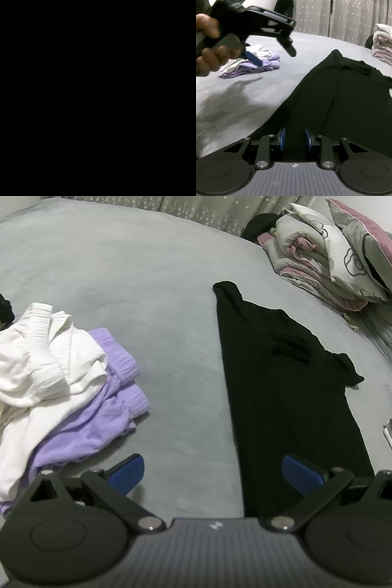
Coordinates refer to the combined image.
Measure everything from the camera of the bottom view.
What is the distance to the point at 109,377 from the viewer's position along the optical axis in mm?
207

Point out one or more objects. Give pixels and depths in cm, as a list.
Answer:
- grey bedspread (121,286): 37.1 cm
- short sleeve (347,370): 46.2 cm

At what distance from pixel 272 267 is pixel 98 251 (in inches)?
30.98

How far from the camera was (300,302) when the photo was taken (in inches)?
26.92

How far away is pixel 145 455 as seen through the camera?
0.20m

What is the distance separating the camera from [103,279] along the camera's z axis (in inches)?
14.66

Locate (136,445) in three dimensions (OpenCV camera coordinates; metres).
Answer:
(-0.057, 0.050, 0.206)

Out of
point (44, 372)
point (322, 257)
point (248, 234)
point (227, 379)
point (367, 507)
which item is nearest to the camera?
point (367, 507)

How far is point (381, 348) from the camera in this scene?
0.76 m

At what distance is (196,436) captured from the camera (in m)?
0.24

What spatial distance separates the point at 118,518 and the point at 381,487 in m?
0.10

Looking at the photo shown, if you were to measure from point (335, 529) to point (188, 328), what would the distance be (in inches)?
13.31

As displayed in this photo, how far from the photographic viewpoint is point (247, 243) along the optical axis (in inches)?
44.22

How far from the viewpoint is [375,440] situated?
35.5cm

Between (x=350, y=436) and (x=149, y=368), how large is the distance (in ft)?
1.13

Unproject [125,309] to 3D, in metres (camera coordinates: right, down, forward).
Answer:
(-0.113, -0.130, 0.331)

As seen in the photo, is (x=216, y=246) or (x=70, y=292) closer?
(x=70, y=292)

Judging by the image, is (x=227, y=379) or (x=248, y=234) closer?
(x=227, y=379)
